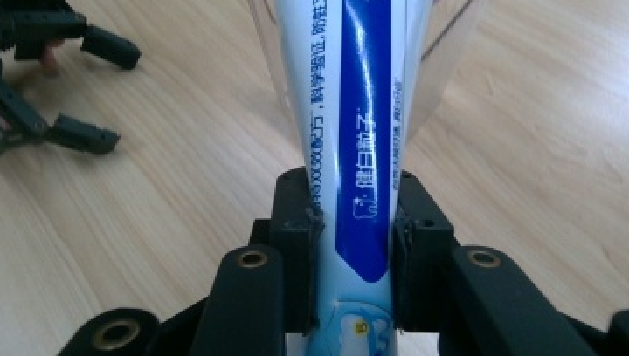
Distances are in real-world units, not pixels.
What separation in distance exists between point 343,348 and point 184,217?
0.642ft

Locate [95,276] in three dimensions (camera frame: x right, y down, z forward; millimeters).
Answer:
(-138, 62, 236)

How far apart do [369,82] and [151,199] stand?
220 mm

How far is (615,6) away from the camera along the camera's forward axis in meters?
0.316

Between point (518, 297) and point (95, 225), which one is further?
point (95, 225)

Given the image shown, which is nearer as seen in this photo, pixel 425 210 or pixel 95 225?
pixel 425 210

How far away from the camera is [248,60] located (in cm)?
31.3

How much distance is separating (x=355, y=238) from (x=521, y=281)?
0.105ft

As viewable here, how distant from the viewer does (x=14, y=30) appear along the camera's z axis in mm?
248

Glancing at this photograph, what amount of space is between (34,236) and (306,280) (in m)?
0.255

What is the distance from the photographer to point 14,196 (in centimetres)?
26.6

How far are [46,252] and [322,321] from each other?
0.243 metres

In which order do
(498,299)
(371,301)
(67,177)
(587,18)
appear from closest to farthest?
(498,299), (371,301), (67,177), (587,18)

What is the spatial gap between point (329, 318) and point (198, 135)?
229 mm

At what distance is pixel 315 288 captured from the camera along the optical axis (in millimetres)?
84

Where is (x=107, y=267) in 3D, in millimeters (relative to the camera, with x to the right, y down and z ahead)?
(-132, 57, 239)

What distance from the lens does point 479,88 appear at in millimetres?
286

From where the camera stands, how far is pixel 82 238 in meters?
0.249

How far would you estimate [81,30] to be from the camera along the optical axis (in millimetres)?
283

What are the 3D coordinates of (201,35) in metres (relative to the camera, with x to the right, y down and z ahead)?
(-0.098, -0.125, 0.329)

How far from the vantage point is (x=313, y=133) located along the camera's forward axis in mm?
85

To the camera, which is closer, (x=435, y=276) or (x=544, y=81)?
(x=435, y=276)

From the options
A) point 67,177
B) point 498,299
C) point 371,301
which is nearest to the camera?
point 498,299
